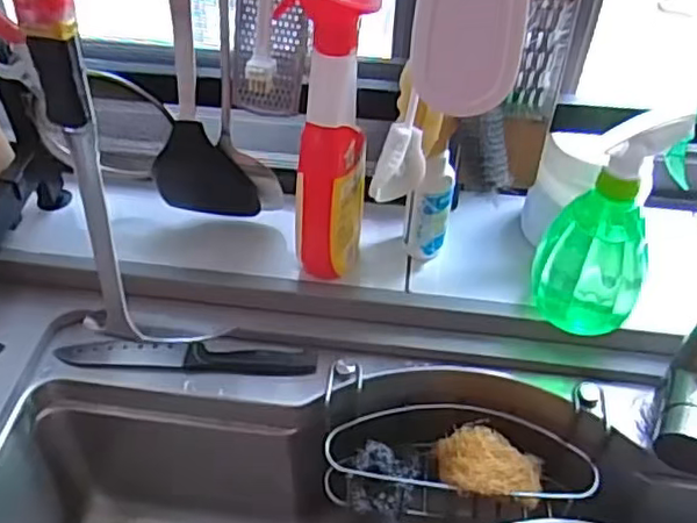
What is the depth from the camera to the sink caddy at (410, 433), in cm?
62.9
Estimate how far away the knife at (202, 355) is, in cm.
62.4
